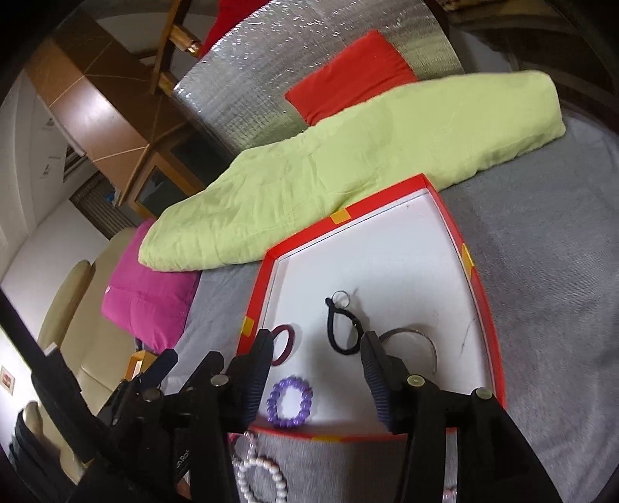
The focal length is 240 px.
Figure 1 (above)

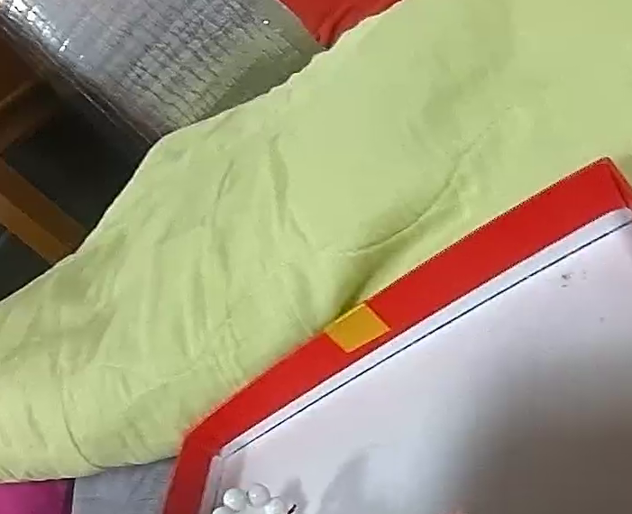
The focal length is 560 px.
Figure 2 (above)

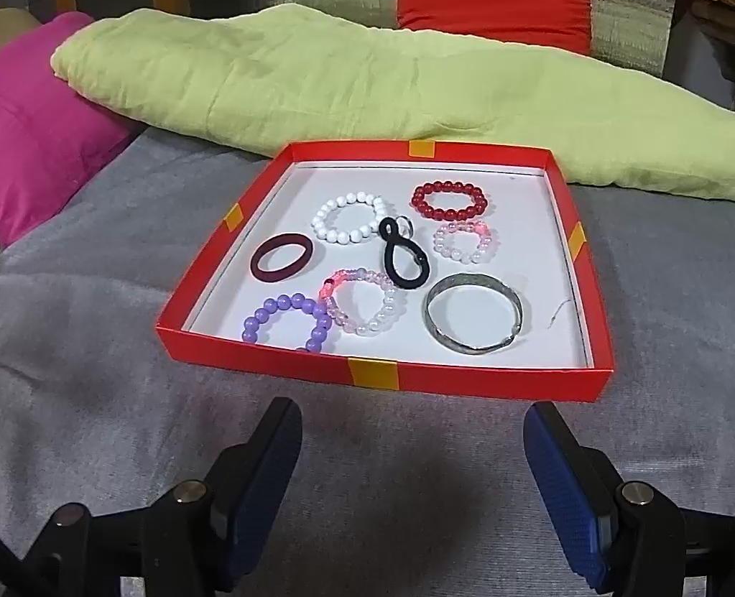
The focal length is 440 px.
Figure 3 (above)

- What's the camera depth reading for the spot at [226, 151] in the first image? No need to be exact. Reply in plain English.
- 88 cm, roughly.
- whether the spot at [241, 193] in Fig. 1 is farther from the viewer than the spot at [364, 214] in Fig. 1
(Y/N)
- Y
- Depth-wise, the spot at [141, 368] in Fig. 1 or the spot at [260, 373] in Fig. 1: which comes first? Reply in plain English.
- The spot at [260, 373] in Fig. 1 sits closer.
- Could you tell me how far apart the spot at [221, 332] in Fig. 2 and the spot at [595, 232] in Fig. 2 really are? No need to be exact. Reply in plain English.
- About 18 cm apart.
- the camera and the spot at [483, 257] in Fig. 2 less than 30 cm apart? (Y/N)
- Y
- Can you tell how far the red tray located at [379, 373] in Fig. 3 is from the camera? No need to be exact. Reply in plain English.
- It's roughly 23 cm from the lens.
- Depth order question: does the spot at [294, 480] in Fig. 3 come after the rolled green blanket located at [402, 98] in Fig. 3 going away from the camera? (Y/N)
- N
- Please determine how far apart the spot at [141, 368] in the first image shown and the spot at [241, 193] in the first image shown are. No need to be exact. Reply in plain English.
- ~46 cm
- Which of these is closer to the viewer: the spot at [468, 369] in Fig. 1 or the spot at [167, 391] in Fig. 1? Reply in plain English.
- The spot at [468, 369] in Fig. 1 is nearer.
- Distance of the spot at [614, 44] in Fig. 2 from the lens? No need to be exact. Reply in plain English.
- The camera is 18 cm from the spot at [614, 44] in Fig. 2.
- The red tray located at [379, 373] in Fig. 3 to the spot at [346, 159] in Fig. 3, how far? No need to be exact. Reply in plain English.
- About 27 cm apart.
